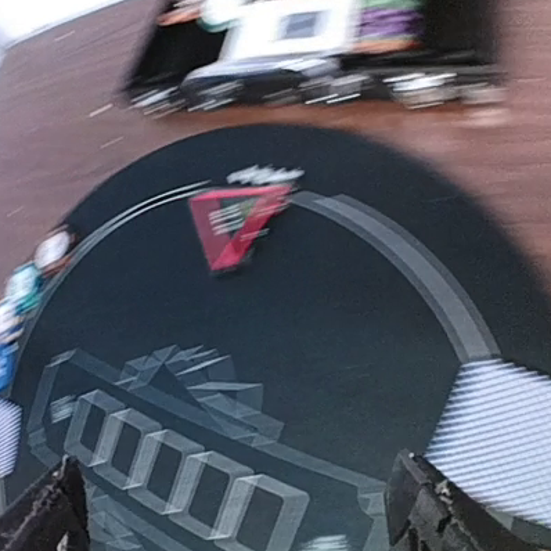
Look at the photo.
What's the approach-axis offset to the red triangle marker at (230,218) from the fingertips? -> The approach depth from the fingertips to the red triangle marker at (230,218) is about 216 mm.
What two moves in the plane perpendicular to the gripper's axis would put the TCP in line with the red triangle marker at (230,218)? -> In the gripper's own frame, pointing the fingers straight at the red triangle marker at (230,218) calls for a shift of 4 mm left and 22 mm down.
